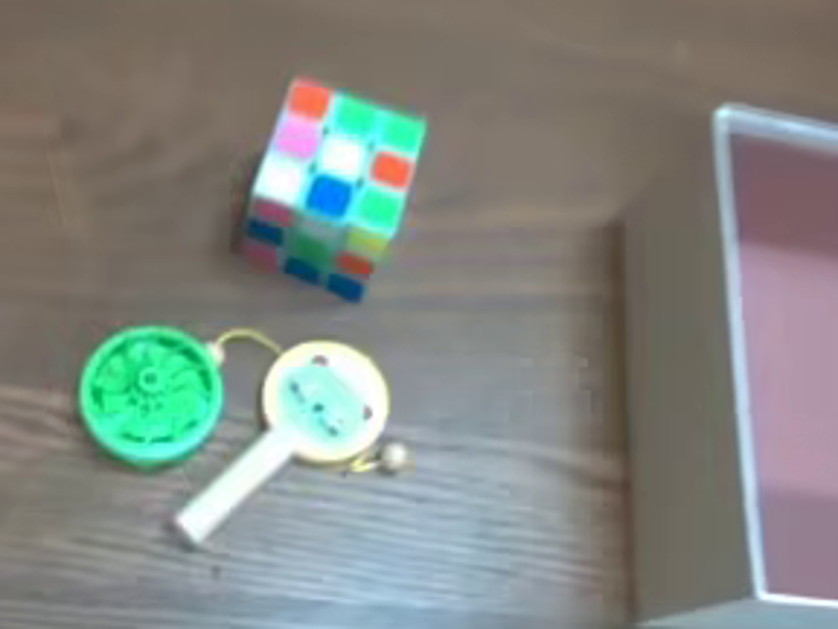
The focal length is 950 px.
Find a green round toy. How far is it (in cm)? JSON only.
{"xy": [155, 377], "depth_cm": 35.0}
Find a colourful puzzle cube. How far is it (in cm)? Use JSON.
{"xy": [336, 173], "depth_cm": 36.1}
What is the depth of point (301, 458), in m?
0.373
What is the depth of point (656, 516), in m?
0.379
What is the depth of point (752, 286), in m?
0.457
